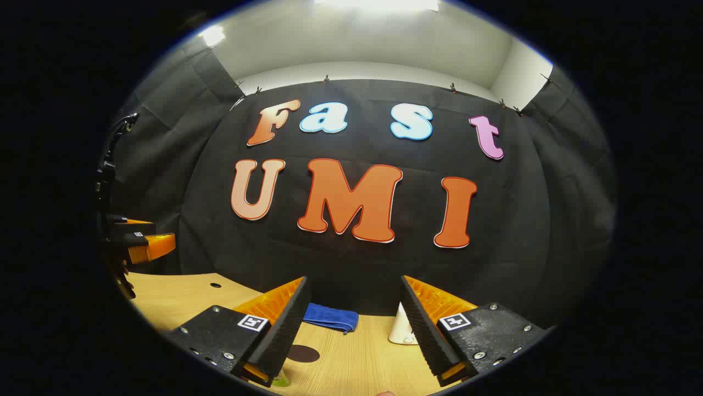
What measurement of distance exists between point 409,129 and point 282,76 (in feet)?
4.574

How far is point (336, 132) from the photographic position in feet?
2.605

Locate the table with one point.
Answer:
[362,363]

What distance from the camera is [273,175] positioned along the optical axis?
73.3 centimetres

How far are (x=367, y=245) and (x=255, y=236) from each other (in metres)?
0.473

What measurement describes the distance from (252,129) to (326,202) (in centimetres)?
74.9

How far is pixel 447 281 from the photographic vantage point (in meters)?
0.542

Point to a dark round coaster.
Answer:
(301, 353)

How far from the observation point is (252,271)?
64.3cm

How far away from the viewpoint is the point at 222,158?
814 mm

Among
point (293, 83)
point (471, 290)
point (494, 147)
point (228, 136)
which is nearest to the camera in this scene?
point (471, 290)

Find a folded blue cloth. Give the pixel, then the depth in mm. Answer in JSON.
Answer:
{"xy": [329, 318], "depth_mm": 497}

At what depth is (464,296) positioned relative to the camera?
0.515m

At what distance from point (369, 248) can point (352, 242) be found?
0.068m

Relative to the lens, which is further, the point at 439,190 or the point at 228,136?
the point at 228,136

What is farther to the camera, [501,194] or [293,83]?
[293,83]

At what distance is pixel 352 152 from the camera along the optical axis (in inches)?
28.95

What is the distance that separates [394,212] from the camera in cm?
63.2

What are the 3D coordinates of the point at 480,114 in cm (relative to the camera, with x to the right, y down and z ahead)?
(79.8, -62.6, 75.2)

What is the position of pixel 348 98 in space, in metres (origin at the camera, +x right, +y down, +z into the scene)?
(-0.026, -0.700, 0.881)
